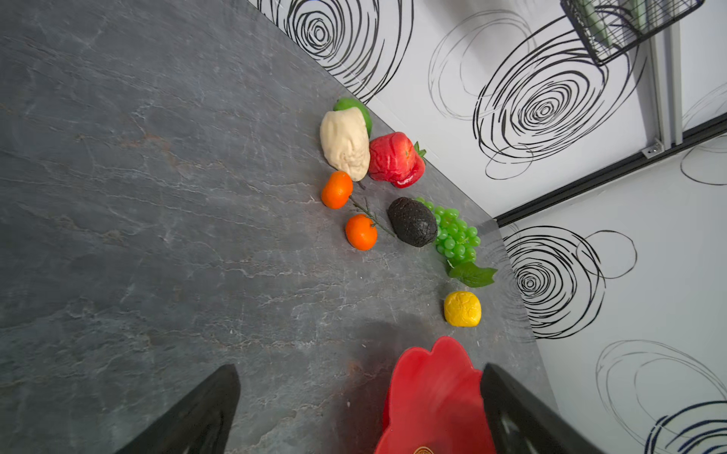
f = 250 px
**Question:** the move from the red fruit bowl near 435,418 to the dark avocado near 412,220 in camera left/right, up/down, forward/back?
A. 1.3 centimeters left, 22.3 centimeters down, 6.7 centimeters forward
B. 1.3 centimeters left, 22.3 centimeters up, 6.7 centimeters forward
**Answer:** B. 1.3 centimeters left, 22.3 centimeters up, 6.7 centimeters forward

**Question:** If the yellow lemon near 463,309 stays put, must the gripper move to the right to align with it?
A. No
B. Yes
**Answer:** B. Yes

**Question:** which way does the dark avocado move in the image to get to the yellow lemon, up or down?
A. down
B. up
**Answer:** A. down

